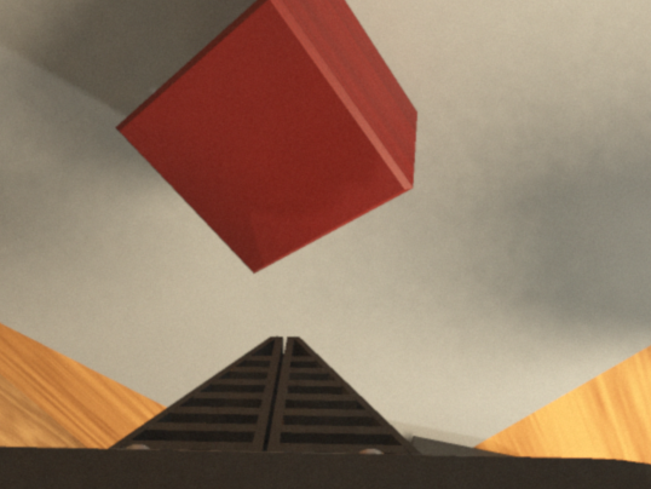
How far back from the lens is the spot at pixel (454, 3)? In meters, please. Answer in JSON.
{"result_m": 0.131}
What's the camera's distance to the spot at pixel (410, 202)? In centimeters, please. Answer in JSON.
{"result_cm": 16.7}
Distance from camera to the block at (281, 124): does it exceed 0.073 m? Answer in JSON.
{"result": true}
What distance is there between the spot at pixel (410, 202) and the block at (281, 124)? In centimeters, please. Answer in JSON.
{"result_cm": 7.3}
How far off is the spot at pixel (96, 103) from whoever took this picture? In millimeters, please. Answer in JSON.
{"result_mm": 165}
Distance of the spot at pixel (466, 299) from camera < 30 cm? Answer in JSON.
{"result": true}
